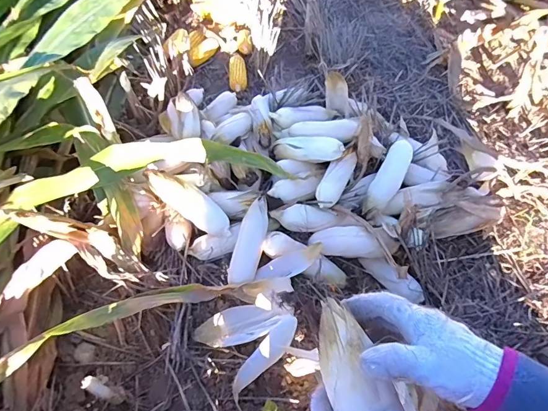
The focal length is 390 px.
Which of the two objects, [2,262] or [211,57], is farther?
[211,57]

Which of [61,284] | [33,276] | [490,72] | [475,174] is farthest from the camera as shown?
[490,72]

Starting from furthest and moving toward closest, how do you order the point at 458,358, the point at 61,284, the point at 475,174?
1. the point at 475,174
2. the point at 61,284
3. the point at 458,358

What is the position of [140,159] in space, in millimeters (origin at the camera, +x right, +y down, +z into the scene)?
(-312, -108, 915)

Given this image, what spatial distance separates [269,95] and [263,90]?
0.575 ft

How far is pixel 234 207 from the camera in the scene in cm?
90.2

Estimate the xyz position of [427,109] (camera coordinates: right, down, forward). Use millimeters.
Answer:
(460, -287, 1157)

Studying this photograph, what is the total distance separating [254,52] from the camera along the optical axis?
1268 millimetres

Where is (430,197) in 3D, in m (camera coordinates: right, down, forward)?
(0.371, -0.020, 0.909)

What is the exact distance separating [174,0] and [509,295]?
1487mm

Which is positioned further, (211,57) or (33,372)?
(211,57)

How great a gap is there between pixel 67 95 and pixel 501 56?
4.332 ft

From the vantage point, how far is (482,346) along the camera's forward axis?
0.314 meters

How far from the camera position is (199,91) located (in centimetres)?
119.7

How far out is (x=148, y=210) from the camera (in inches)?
36.49

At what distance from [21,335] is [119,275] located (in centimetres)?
26.0

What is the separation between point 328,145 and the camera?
0.962m

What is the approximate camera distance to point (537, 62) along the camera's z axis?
3.284 ft

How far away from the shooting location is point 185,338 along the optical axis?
0.816 meters

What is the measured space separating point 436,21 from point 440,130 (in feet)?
1.934

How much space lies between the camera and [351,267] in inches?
35.49

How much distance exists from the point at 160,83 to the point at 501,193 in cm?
92.9

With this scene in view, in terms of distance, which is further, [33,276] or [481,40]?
[481,40]
